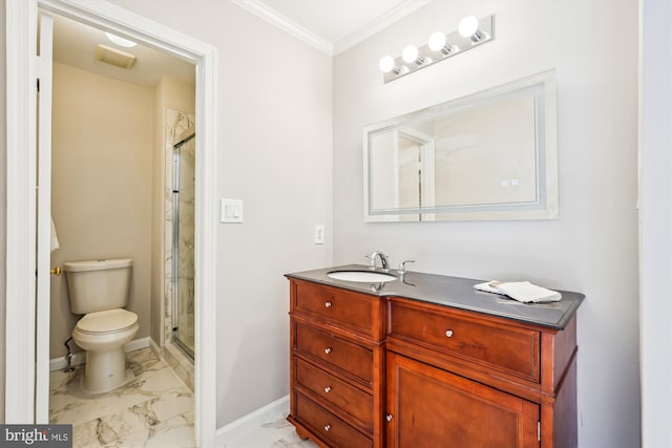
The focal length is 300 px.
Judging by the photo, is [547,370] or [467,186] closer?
[547,370]

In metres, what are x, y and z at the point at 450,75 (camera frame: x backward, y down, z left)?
(-1.48, -0.74, -0.57)

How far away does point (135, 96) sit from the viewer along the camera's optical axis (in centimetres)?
263

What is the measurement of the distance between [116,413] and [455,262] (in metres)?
2.11

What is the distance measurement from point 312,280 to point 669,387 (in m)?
1.11

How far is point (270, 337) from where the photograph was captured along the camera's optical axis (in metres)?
1.77

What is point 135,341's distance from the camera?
2613 millimetres

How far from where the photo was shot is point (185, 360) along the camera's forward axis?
2225 mm

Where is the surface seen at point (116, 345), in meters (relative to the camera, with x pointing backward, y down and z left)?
(-1.95, 0.79, 1.43)

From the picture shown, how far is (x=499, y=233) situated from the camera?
133cm

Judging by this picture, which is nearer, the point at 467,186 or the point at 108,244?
the point at 467,186

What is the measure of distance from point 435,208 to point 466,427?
36.9 inches

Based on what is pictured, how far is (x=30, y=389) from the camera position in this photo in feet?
3.66

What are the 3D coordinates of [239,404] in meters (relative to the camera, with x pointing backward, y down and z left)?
(-1.62, 0.98, 0.52)

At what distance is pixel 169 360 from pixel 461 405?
230 centimetres

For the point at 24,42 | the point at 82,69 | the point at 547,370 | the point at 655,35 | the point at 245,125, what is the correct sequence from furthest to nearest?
the point at 82,69 > the point at 245,125 > the point at 24,42 > the point at 547,370 > the point at 655,35

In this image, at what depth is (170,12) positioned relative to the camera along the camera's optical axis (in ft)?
4.53

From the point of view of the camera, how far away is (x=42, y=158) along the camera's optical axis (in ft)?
3.81

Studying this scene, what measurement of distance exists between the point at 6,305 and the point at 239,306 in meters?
0.87

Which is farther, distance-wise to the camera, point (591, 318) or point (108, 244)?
point (108, 244)

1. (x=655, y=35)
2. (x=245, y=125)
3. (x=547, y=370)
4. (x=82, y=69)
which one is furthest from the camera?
(x=82, y=69)

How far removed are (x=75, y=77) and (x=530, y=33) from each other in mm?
3084

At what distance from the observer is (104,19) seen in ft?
4.02
